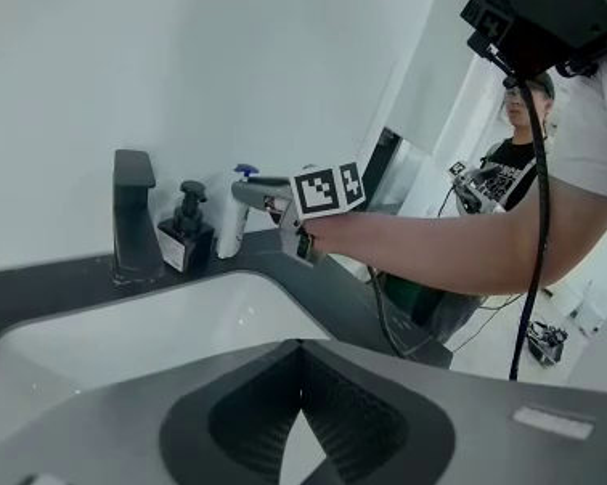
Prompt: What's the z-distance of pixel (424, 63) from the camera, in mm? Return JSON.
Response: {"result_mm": 1080}

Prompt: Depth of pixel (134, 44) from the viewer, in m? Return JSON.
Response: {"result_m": 0.20}

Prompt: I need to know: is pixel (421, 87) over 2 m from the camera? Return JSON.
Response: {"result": false}

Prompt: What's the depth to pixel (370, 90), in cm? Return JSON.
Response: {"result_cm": 57}

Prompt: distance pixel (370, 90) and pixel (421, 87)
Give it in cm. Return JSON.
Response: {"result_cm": 95}

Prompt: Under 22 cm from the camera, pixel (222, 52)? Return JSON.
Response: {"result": false}

